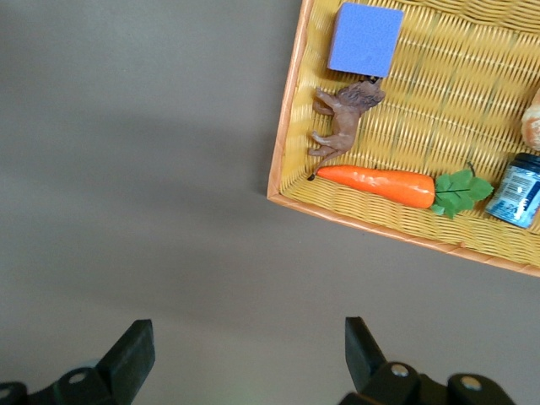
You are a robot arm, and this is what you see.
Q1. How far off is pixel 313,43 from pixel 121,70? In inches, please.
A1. 10.2 inches

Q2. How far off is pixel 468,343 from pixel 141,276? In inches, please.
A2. 19.7 inches

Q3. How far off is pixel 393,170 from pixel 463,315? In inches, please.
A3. 9.3 inches

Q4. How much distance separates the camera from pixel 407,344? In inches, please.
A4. 18.9 inches

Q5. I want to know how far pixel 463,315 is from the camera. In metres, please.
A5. 0.457 metres

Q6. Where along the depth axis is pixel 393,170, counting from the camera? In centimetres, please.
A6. 41.6 centimetres

